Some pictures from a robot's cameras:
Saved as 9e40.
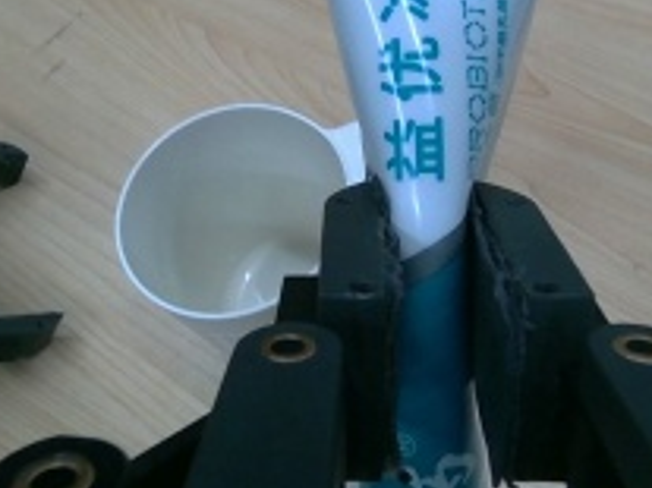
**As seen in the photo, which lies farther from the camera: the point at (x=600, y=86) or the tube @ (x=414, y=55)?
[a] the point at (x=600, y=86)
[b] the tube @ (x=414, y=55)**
a

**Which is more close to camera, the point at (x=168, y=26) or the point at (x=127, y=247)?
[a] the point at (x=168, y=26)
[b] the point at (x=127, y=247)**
b

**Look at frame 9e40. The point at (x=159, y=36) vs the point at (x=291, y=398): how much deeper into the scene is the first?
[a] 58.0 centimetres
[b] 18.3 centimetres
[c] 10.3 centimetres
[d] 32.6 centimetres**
d

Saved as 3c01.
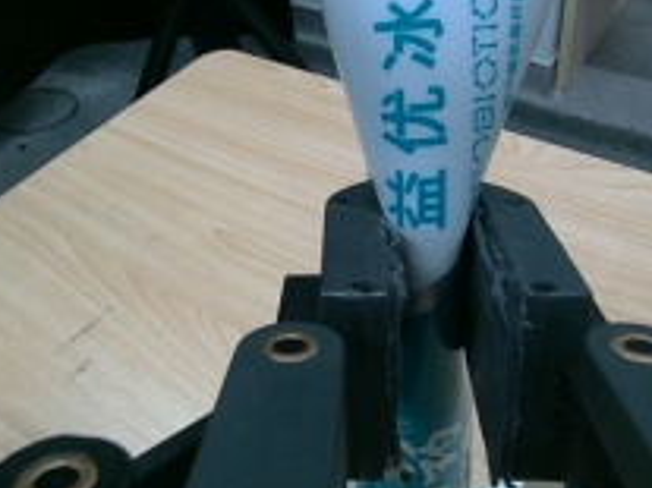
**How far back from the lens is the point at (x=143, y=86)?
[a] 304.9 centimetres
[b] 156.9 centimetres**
b

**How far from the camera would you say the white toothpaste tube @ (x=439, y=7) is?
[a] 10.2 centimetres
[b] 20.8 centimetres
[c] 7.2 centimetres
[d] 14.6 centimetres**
c

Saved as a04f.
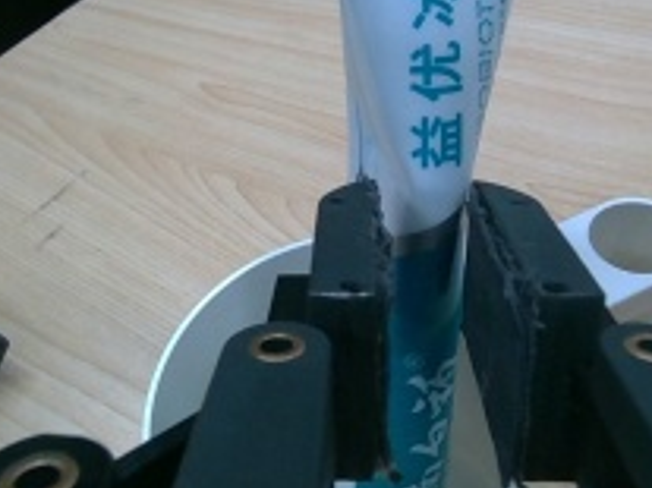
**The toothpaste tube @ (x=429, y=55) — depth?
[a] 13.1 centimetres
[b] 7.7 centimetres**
b

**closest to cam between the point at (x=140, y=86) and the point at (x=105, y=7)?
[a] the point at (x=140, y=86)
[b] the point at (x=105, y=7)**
a

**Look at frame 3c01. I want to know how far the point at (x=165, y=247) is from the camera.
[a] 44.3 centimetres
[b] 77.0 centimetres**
a

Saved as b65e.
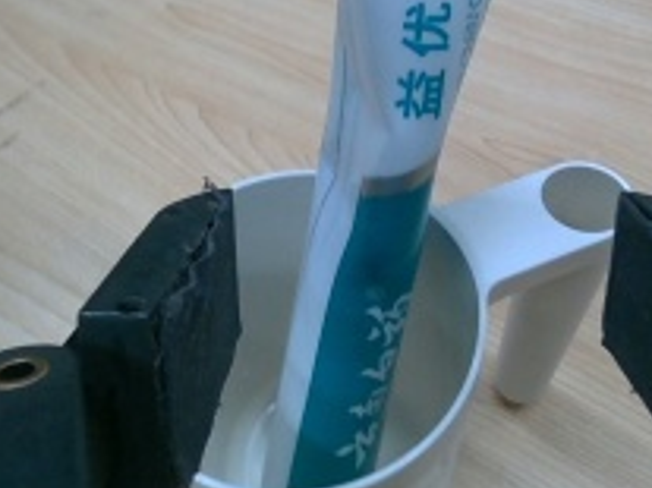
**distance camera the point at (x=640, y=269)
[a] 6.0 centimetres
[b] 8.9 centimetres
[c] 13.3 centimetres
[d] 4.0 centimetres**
b

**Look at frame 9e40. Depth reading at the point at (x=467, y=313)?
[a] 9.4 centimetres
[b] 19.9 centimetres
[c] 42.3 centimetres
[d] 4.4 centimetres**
a

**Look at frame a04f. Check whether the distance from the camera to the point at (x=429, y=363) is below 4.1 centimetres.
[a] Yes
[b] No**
b

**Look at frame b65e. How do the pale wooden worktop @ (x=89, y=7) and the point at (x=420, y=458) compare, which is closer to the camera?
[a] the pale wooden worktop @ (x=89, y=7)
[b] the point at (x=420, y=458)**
b

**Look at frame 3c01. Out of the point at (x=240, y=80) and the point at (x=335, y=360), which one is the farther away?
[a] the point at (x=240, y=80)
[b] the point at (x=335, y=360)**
a

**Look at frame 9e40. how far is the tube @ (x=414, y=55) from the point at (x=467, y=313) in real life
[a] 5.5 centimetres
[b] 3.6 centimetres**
b

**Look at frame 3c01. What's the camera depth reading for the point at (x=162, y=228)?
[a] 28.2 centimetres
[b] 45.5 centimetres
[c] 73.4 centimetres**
b

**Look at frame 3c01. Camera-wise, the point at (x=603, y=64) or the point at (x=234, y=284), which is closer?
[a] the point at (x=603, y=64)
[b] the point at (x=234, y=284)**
b

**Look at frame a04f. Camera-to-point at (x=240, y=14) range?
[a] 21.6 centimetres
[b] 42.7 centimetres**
b

